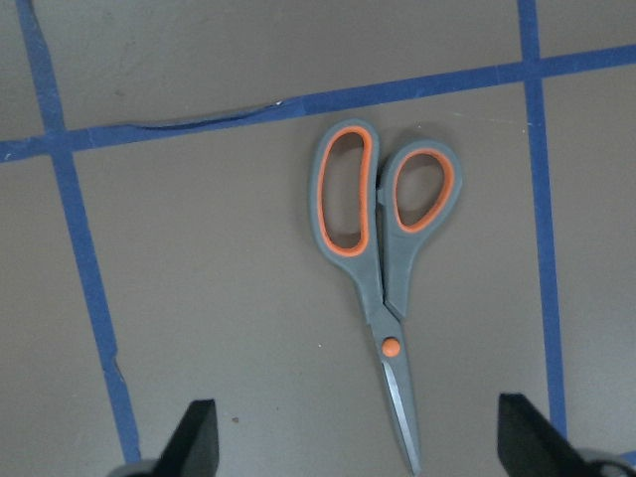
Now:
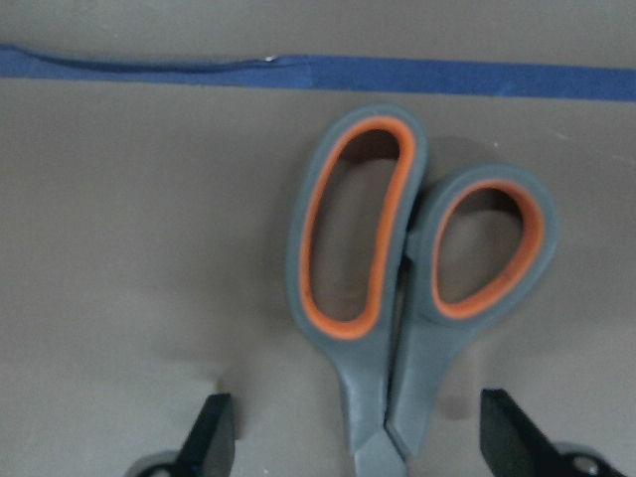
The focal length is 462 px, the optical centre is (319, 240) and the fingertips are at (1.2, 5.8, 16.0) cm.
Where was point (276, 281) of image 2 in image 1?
[306, 232]
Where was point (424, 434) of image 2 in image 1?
[408, 303]
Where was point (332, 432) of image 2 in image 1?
[354, 316]
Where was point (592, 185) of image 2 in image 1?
[479, 139]
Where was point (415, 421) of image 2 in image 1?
[401, 296]
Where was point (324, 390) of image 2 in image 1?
[344, 290]
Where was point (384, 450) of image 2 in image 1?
[386, 318]
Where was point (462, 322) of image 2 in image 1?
[417, 234]
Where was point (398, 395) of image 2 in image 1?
[388, 283]
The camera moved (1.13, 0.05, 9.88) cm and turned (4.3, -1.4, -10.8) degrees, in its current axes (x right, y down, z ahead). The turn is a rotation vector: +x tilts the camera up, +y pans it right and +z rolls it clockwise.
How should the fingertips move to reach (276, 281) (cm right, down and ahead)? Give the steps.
In image 1: (306, 232)
Lens distortion: small
Corrected for the turn = (306, 232) rotated by (-4.3, 1.4, 10.8) degrees = (316, 265)
Disparity in x = 316 − 276 = 40 px
Pixels from centre = 316 − 319 = -3 px
Depth = (focal length × move right − pixels from centre × move ahead) ÷ disparity = (462 × 1.13 − (-3) × 9.88) ÷ 40 = (522.06 − (-29.64)) ÷ 40 = 551.7 ÷ 40 = 13.8 cm
Right of the camera = (x − centre x) × depth ÷ focal length = (276 − 319) × 13.8 ÷ 462 = -1.3 cm
Down from the camera = (y − centre y) × depth ÷ focal length = (281 − 240) × 13.8 ÷ 462 = 1.2 cm
From the fingertips = (right, down, depth) − fingertips = (-1.3, 1.2, 13.8) − (1.2, 5.8, 16.0) = (-2.5, -4.6, -2.2) cm
Between the fingers? no
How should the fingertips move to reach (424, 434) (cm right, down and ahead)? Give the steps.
In image 1: (408, 303)
Lens distortion: small
Corrected for the turn = (408, 303) rotated by (-4.3, 1.4, 10.8) degrees = (404, 356)
Disparity in y = 356 − 434 = -78 px
Pixels from centre = 356 − 240 = 116 px
Depth = (focal length × move down − pixels from centre × move ahead) ÷ disparity = (462 × 0.05 − 116 × 9.88) ÷ (-78) = (23.1 − 1146.08) ÷ (-78) = -1122.98 ÷ (-78) = 14.4 cm
Right of the camera = (x − centre x) × depth ÷ focal length = (424 − 319) × 14.4 ÷ 462 = 3.3 cm
Down from the camera = (y − centre y) × depth ÷ focal length = (434 − 240) × 14.4 ÷ 462 = 6.0 cm
From the fingertips = (right, down, depth) − fingertips = (3.3, 6.0, 14.4) − (1.2, 5.8, 16.0) = (2.1, 0.2, -1.6) cm
Between the fingers? maybe
